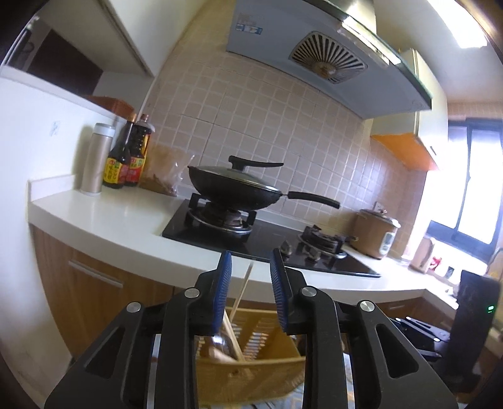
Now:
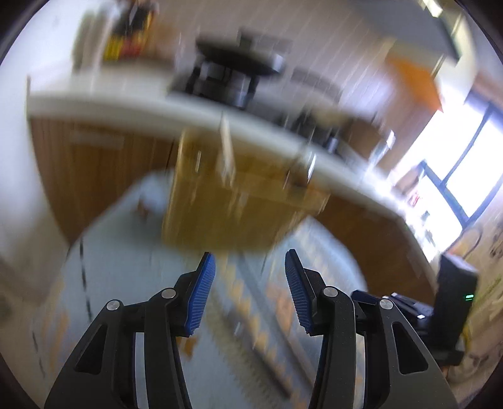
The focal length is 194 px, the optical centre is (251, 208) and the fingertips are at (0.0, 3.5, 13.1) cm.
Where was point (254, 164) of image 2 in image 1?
[258, 318]
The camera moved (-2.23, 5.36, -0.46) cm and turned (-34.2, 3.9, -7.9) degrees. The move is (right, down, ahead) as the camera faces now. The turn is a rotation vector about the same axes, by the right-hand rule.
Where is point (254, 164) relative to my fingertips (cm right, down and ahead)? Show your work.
Match in image 1: (258, 318)
Lens distortion: too large to triangulate
Estimated depth ~ 25.4 cm
Right of the camera = (x - centre x) * depth / focal length = (254 - 251) * 25.4 / 194 = 0.4 cm
Down from the camera = (y - centre y) * depth / focal length = (164 - 208) * 25.4 / 194 = -5.8 cm
From the fingertips = (right, down, depth) - fingertips = (0.4, -5.8, 25.4) - (0.0, 3.5, 13.1) = (0.4, -9.3, 12.3) cm
If I closed now, would that point be between the fingertips? no
